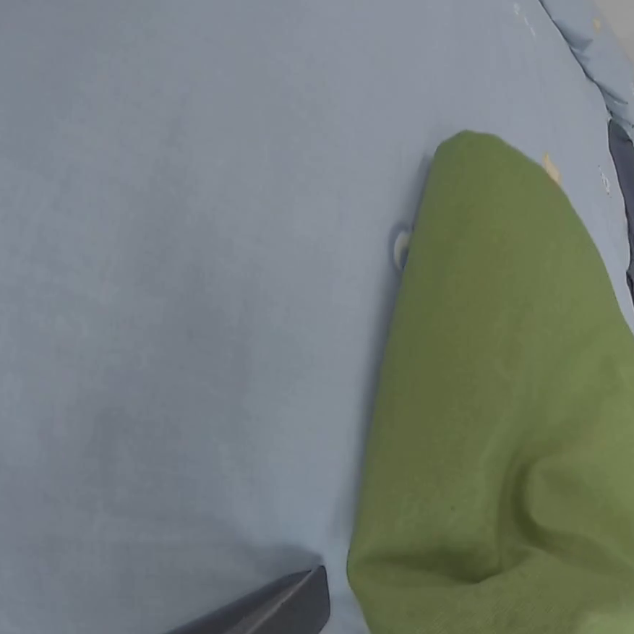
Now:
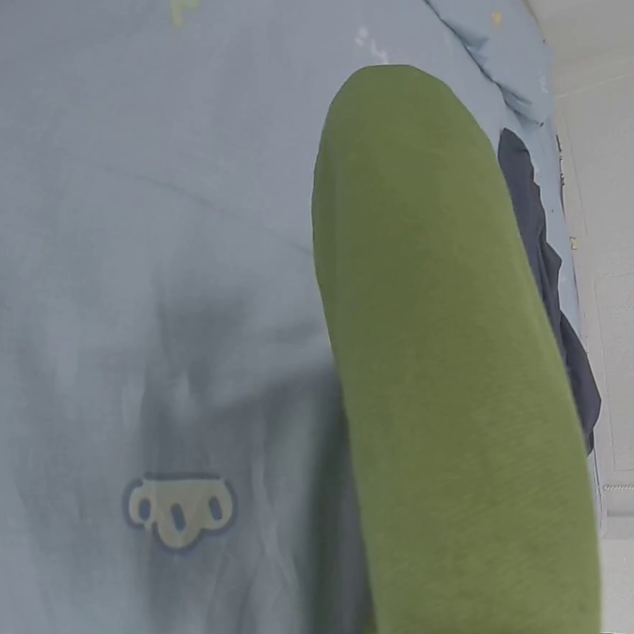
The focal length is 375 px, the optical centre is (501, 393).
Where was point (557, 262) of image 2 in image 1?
out of view
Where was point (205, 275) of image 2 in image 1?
[464, 108]
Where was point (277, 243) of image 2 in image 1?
[503, 120]
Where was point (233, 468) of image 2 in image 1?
hidden
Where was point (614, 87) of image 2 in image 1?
out of view
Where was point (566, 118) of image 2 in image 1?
out of view
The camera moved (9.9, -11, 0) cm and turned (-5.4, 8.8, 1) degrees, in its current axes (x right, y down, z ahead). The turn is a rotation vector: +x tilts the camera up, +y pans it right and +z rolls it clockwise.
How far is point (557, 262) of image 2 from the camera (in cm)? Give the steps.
In image 1: out of view, so can't triangulate
Estimated depth ≈ 64.2 cm
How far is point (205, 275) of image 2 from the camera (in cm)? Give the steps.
In image 1: (464, 108)
Lens distortion: too large to triangulate
Estimated depth ≈ 15.2 cm
